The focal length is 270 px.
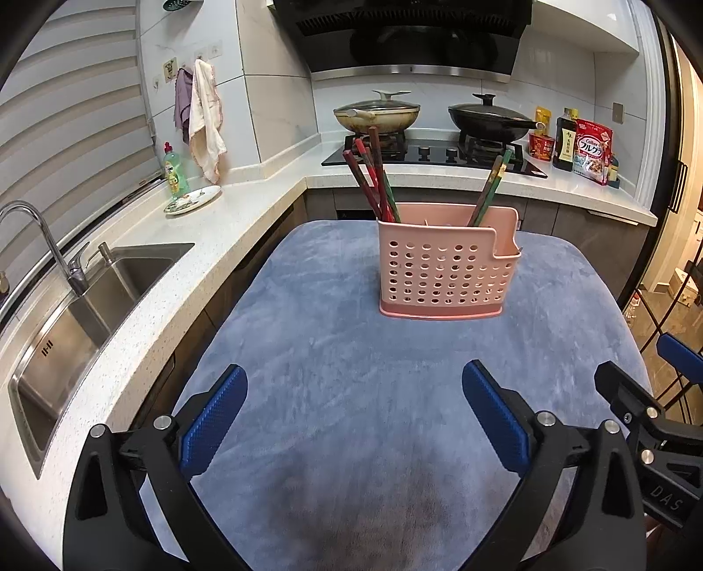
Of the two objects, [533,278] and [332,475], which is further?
[533,278]

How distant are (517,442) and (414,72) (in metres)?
1.27

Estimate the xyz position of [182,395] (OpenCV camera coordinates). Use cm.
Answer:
(-22.9, 14.9, 29.1)

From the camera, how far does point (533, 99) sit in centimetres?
81.8

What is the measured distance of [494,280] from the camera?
1.039ft

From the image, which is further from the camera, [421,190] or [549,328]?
[421,190]

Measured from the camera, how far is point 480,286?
0.32 meters

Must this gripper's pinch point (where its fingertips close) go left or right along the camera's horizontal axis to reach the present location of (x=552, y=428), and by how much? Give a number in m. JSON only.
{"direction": "right", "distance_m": 0.063}

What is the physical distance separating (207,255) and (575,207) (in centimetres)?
99.8

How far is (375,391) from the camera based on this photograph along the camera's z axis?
0.949 feet

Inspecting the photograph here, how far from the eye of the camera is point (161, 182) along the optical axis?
803 millimetres

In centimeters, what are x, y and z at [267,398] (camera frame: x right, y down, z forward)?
(-10.0, 13.4, 28.9)

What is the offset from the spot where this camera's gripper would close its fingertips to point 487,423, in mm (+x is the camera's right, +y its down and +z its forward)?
(52, 18, -47)

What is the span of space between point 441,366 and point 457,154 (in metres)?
0.80

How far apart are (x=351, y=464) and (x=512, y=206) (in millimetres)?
774

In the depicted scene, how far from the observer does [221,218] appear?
58.0 cm

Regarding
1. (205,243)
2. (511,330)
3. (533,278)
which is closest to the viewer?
(511,330)

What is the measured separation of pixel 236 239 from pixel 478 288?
1.403 feet

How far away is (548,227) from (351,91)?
100.8 centimetres

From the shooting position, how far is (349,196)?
77.5 centimetres

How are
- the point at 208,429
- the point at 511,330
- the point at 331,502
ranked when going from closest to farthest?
the point at 208,429, the point at 331,502, the point at 511,330

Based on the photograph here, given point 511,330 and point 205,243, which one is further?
point 205,243

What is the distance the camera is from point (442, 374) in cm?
29.7

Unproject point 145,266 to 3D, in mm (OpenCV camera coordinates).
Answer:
(-515, -45, 528)

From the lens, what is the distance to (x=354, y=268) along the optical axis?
46.9cm

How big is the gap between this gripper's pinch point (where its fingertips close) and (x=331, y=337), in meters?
0.23

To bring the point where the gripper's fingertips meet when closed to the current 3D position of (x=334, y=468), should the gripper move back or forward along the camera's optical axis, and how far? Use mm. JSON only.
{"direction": "forward", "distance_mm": 93}
